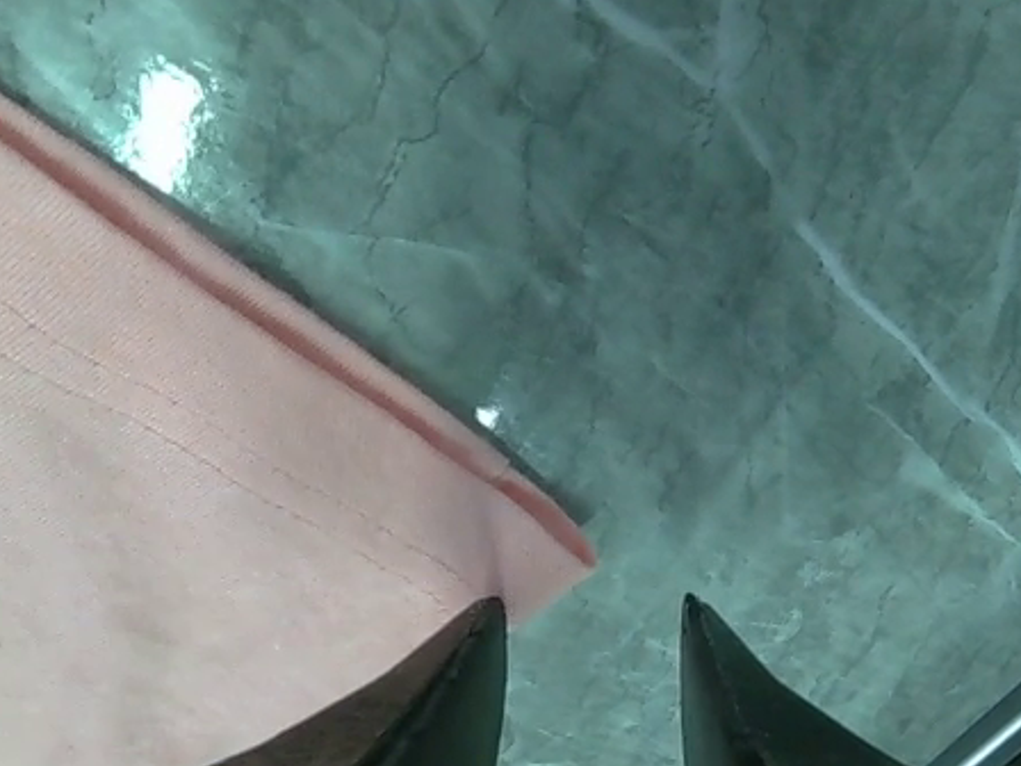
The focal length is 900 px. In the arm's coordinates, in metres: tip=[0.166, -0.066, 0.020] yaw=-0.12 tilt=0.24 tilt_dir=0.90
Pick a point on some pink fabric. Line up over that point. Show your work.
Pink fabric: pixel (172, 518)
Where the gripper would land: (584, 579)
Error right in the image ≈ -0.064 m
Error up in the image ≈ 0.020 m
Image right, in the arm's axes = (cos(yaw), sin(yaw)) = (cos(-0.12), sin(-0.12)) = (0.993, -0.120)
Image up, in the arm's axes = (-sin(yaw), cos(yaw)) = (0.120, 0.993)
Move = error right · image right + error up · image up = -0.064 · (0.993, -0.120) + 0.020 · (0.120, 0.993) = (-0.061, 0.028) m
Target = tip + move = (0.166, -0.066) + (-0.061, 0.028) = (0.105, -0.038) m
Length of the move = √((-0.061)² + 0.028²) = 0.067 m
Lined up before moving (within 0.02 m)? 0.067 ≥ 0.02, so no
